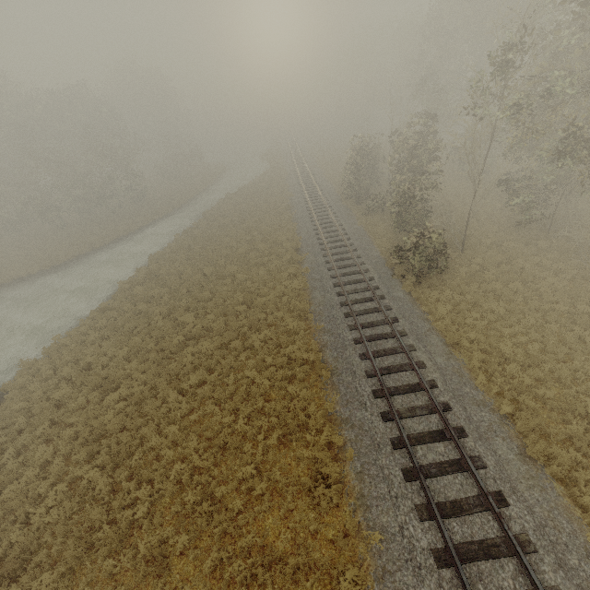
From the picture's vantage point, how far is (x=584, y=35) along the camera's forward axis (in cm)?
1587

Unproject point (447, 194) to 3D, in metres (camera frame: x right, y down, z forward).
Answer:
(14.61, -9.67, 28.25)

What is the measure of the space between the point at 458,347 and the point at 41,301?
30.3 metres

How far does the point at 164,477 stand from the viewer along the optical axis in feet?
34.4

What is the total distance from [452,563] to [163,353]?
1447cm

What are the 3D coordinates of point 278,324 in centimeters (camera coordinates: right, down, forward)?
(-91, 163, 1661)

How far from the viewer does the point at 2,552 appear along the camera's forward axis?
372 inches

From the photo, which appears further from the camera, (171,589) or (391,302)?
(391,302)

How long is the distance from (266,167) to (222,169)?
31.7ft

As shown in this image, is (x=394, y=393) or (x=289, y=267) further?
(x=289, y=267)

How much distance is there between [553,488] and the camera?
334 inches

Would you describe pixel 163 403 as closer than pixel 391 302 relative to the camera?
Yes

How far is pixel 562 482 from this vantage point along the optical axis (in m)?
8.91

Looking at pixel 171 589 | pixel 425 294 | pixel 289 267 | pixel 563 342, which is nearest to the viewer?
pixel 171 589

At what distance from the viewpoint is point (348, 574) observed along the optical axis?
7.59 meters

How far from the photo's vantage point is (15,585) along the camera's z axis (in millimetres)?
8516

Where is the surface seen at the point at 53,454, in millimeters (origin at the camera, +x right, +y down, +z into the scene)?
(-10010, 6616, 12203)

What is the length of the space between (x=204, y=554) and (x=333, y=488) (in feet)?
14.1

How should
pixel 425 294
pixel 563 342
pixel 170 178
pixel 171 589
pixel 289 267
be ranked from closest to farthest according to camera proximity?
pixel 171 589 → pixel 563 342 → pixel 425 294 → pixel 289 267 → pixel 170 178
